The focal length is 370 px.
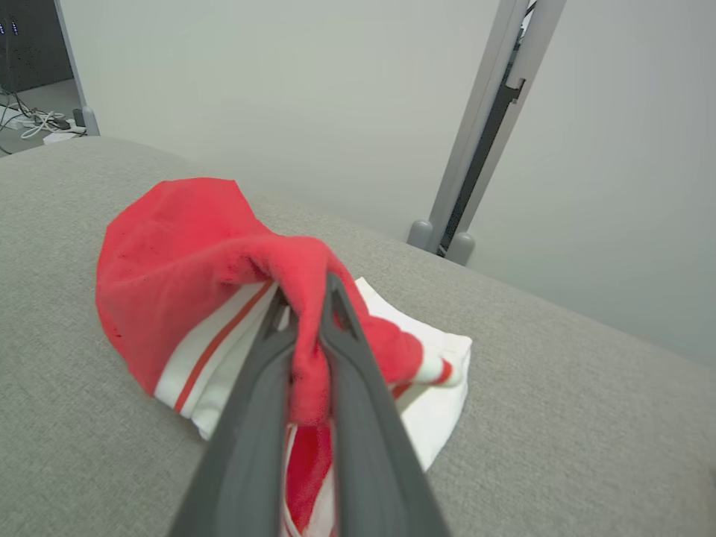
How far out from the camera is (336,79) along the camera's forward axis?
62.1 centimetres

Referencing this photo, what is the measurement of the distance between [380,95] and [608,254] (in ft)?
1.433

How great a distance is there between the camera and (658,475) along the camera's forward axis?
0.250 metres

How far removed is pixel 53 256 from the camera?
297 millimetres

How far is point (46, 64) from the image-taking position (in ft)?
5.298

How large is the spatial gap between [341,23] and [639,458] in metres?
0.642

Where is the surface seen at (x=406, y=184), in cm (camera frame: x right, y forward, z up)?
(8.6, 67.2, 15.2)

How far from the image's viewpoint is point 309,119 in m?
0.680

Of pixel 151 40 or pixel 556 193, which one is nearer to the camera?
pixel 556 193

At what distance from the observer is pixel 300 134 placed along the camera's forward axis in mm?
704

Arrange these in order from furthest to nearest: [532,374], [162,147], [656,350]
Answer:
[162,147] > [656,350] > [532,374]

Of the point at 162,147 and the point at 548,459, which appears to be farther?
the point at 162,147

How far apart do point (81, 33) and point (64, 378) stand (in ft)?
3.254

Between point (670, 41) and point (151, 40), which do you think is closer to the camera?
point (670, 41)

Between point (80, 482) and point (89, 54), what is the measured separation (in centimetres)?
105.9

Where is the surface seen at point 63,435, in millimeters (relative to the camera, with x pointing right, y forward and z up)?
(-175, 195, -100)

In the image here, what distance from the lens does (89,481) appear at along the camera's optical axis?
0.181 meters

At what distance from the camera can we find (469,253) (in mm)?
691

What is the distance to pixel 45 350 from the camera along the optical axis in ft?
0.756

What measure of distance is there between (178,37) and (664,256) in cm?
94.2

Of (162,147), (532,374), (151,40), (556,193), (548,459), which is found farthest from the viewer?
(162,147)

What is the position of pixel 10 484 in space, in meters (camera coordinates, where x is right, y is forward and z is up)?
(-0.191, 0.173, -0.120)

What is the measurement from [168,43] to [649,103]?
0.842 metres
